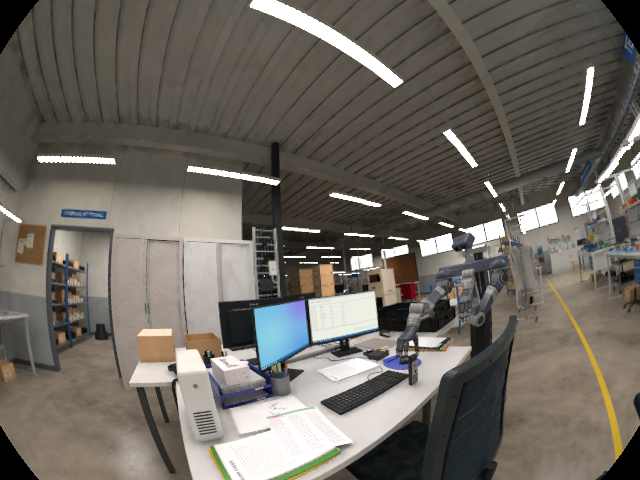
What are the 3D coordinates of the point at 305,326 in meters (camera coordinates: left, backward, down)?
(0.092, -1.337, 0.548)

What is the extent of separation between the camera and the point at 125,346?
5.689 ft

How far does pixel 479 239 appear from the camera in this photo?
939.1 cm

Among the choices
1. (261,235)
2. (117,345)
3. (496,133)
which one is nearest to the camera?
(117,345)

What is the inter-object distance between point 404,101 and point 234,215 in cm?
338.7

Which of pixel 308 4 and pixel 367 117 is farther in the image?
pixel 367 117

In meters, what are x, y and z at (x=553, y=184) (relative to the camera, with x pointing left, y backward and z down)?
(-10.574, -5.851, -2.513)

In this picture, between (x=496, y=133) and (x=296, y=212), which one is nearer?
(x=496, y=133)

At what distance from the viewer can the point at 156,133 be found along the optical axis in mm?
2620

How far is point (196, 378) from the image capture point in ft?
1.64

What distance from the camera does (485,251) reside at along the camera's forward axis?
911.4cm

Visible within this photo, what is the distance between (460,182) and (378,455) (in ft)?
24.82

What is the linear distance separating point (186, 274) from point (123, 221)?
4.569 ft

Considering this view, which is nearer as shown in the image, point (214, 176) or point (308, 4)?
point (308, 4)

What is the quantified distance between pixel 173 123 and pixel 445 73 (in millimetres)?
4243

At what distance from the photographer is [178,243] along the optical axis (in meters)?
2.51

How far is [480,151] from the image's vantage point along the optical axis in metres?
4.19

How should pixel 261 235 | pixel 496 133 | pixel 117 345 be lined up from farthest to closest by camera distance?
pixel 261 235 > pixel 496 133 > pixel 117 345

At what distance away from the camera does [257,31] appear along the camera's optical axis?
5.245ft

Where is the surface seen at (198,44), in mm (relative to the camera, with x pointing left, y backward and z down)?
(1399, -1581, -2251)

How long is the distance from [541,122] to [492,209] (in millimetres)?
7259

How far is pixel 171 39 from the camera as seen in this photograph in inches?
53.84

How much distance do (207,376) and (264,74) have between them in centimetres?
309.1
